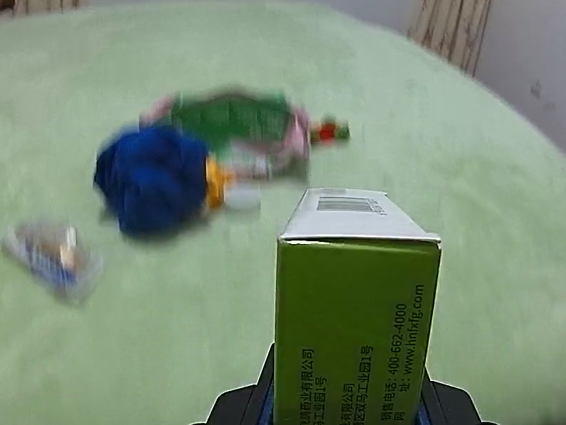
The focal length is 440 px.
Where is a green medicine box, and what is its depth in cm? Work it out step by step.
Pixel: (353, 394)
Opposite edges: (273, 408), (416, 414)
Span in pixels = sqrt((416 - 273)**2 + (414 - 408)**2) = 143 px
True span ~ 2.9 cm
Depth = focal length * true span / span in pixels = 440 * 2.9 / 143 = 8.9 cm
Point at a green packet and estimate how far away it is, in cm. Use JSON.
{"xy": [236, 127], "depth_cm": 40.9}
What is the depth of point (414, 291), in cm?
7.9
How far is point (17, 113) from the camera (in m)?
0.52
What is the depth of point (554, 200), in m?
0.51
